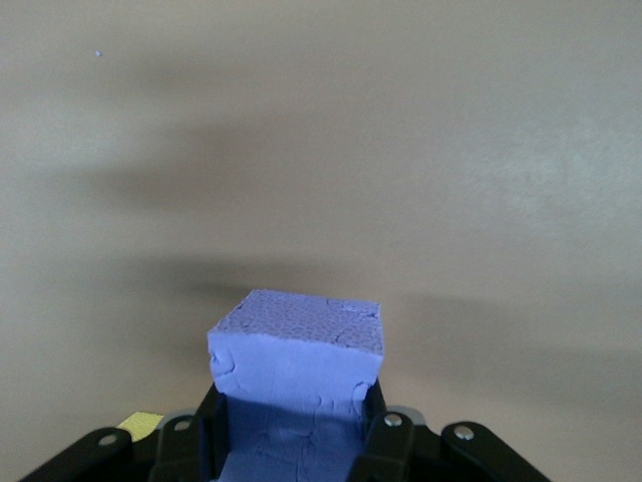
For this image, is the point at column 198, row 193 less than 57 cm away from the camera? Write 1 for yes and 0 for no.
1
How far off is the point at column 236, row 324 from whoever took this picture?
13.7 cm.
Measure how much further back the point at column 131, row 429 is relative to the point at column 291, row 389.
20.6 cm.
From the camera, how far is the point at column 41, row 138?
36.8 cm.
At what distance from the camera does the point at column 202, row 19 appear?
33.4 cm.
